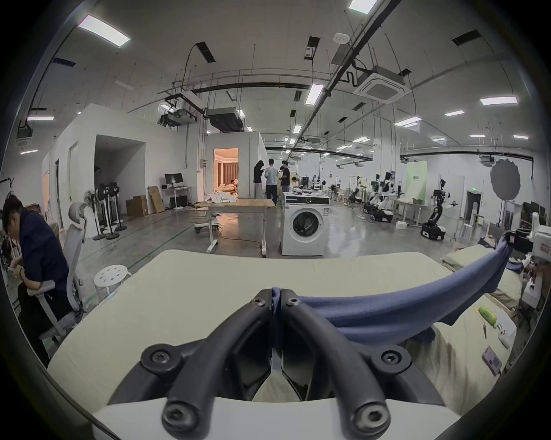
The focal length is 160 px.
Tell me how far into the scene pixel 189,180 sits, measured from the camera. Round it.
589 cm, roughly.
Need depth of pixel 349,290 from the camera. Round it.
I'd say 66 cm.
Looking at this photo, what's the depth of pixel 222,222? Round it.
Roughly 381 cm from the viewpoint.
please estimate depth for pixel 381,95
Round it.
Roughly 244 cm.
